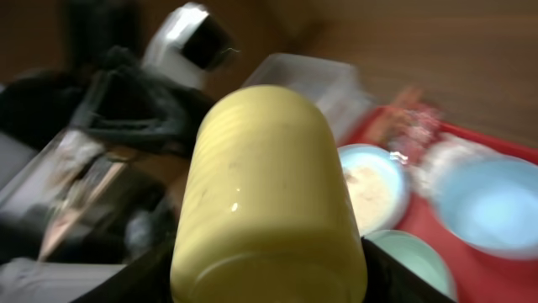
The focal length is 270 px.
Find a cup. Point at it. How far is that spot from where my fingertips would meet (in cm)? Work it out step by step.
Where the fingertips would meet: at (265, 250), depth ≈ 9.5 cm
Cup: at (269, 202), depth ≈ 7.7 cm
Forward = object depth − fingertip depth = 7.7 − 9.5 = -1.8 cm
Right of the fingertips ≈ 0.1 cm
Down from the fingertips ≈ -2.0 cm
Straight-line distance = √(forward² + right² + down²) = √((-1.8)² + 0.1² + (-2.0)²) = 2.7 cm
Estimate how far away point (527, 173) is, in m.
0.323
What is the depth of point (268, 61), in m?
0.764
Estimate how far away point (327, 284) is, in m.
0.076
